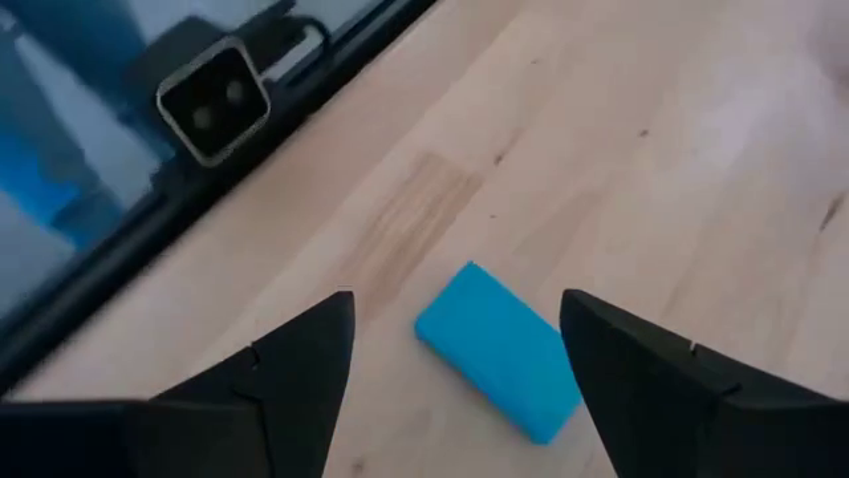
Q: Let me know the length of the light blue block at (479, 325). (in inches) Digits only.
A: 2.4
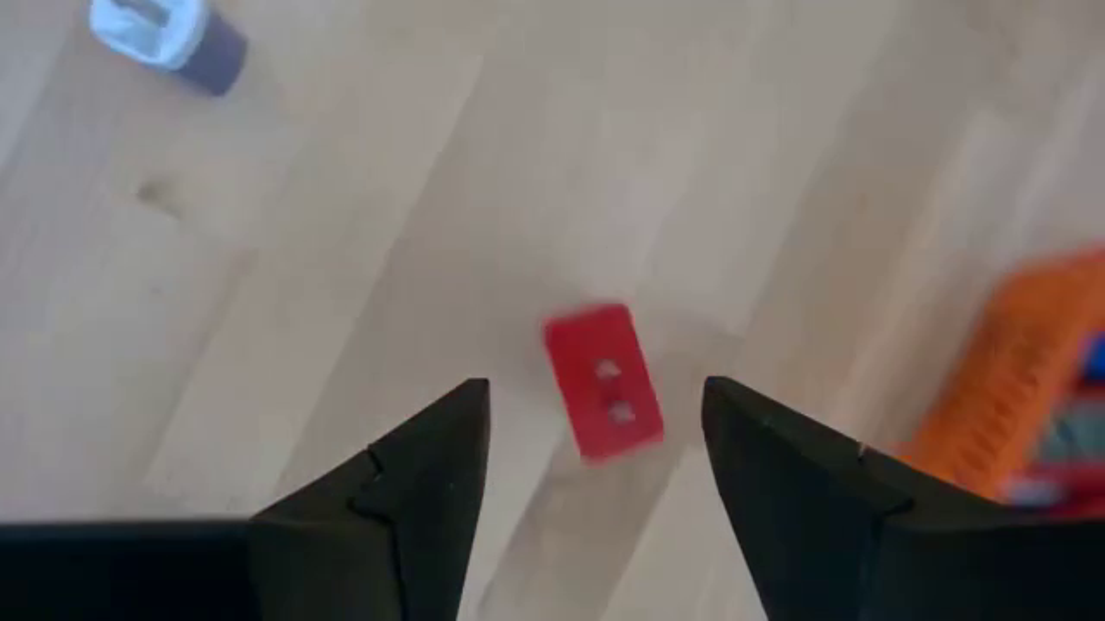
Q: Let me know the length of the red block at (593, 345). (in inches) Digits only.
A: 1.8
